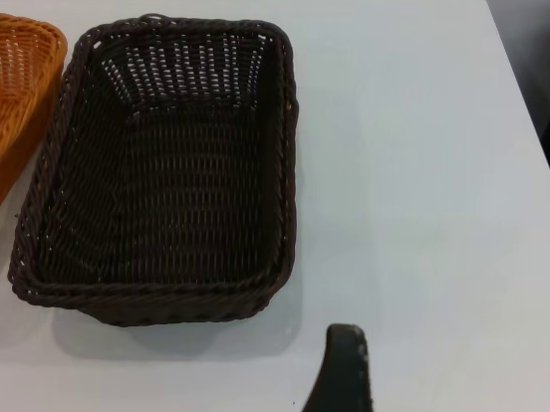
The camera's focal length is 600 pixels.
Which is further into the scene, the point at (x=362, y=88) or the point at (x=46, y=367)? The point at (x=362, y=88)
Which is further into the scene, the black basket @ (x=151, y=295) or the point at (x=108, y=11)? The point at (x=108, y=11)
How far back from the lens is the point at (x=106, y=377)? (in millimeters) Approx. 471 mm
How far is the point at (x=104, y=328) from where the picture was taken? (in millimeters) Approx. 492 mm
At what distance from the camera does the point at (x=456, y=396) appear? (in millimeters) Approx. 469 mm
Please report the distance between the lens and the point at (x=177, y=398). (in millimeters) Approx. 464 mm
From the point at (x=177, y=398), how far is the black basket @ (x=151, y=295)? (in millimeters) Approx. 96 mm
